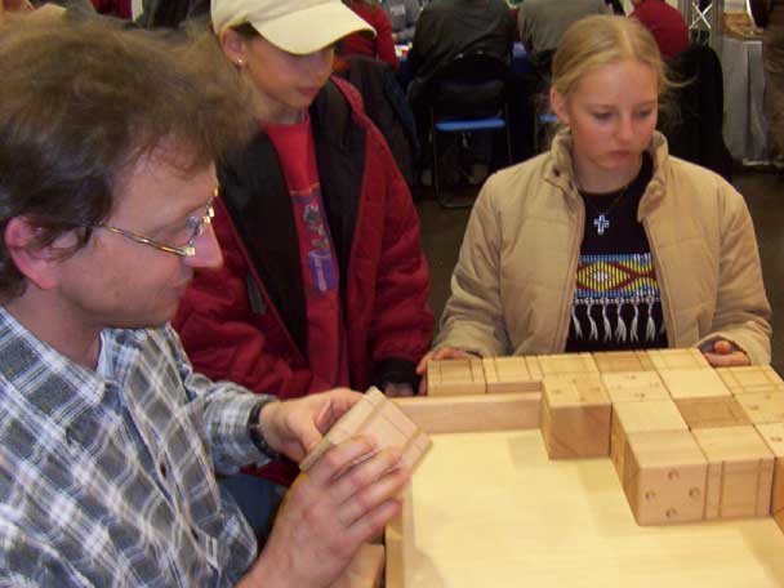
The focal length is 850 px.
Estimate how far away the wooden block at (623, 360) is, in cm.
129.0
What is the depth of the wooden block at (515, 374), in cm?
128.4
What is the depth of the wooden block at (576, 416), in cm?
115.3
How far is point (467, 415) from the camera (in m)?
1.242
